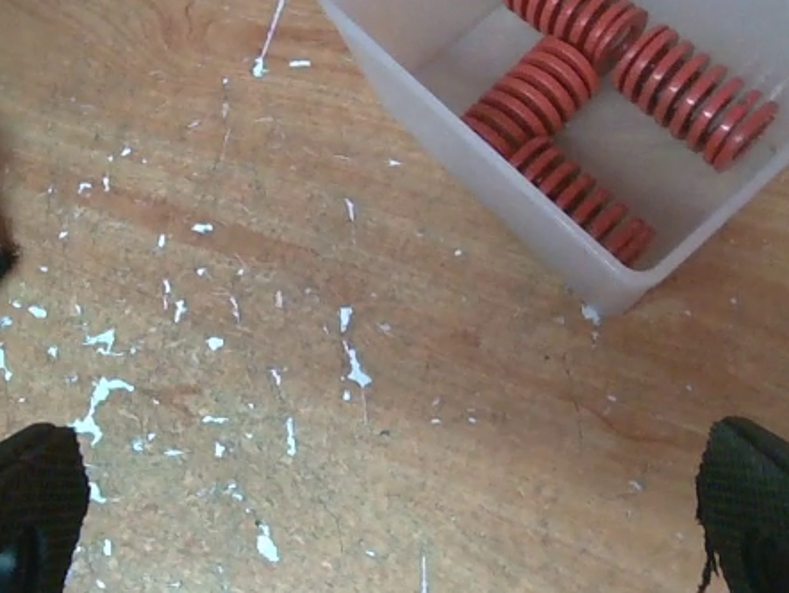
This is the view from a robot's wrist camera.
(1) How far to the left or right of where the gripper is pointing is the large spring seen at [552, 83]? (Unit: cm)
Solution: 5.6 right
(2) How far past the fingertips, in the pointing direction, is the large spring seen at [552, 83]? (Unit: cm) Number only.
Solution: 17.4
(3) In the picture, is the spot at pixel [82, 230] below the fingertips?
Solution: No.
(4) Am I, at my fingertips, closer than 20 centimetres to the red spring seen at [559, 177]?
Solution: Yes.
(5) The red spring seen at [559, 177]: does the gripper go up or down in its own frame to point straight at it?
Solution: down
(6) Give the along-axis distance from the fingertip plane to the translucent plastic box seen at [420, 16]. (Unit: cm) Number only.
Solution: 20.8
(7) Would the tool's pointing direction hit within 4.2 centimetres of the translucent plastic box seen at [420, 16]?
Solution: Yes.
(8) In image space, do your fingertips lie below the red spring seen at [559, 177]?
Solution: Yes.
